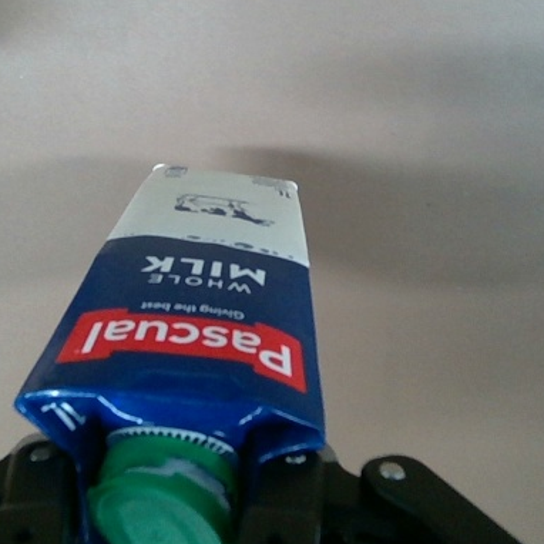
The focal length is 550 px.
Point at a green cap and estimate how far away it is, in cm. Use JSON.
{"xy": [160, 500], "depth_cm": 10.5}
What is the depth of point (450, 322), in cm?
42.4
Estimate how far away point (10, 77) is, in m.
0.395
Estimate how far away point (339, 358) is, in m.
0.442
